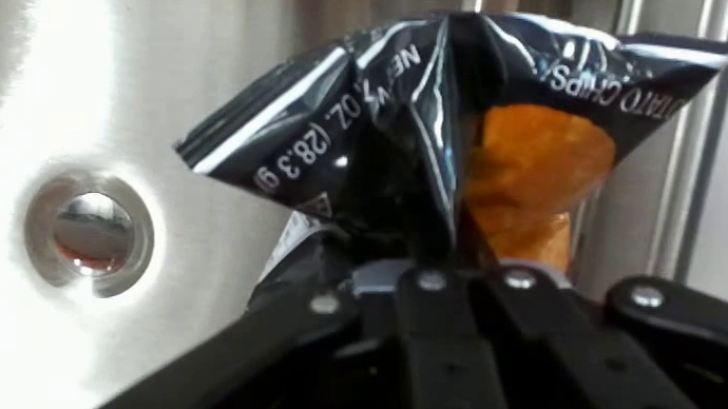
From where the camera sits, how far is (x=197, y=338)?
0.367 meters

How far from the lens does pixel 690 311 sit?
0.401 feet

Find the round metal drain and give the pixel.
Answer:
(91, 234)

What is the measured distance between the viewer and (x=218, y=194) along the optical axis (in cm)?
35.7

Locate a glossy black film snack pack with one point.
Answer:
(444, 131)

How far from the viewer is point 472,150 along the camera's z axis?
150 mm

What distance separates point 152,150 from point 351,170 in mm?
230

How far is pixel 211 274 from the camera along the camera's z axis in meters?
0.362

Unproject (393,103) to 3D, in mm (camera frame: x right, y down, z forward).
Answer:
(5, -19, 144)

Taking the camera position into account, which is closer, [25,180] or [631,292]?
[631,292]

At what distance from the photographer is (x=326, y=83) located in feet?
0.471

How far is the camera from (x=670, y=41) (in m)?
0.151

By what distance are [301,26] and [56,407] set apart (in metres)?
0.222

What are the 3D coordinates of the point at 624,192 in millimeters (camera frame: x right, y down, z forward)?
(82, -4, 254)

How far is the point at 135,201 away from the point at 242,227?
5.3cm

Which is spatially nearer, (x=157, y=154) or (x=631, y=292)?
(x=631, y=292)

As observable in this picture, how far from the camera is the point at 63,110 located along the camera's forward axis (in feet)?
1.164

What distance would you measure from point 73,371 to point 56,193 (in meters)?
0.089

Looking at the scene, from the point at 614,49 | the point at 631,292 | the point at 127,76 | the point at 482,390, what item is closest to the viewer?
the point at 482,390
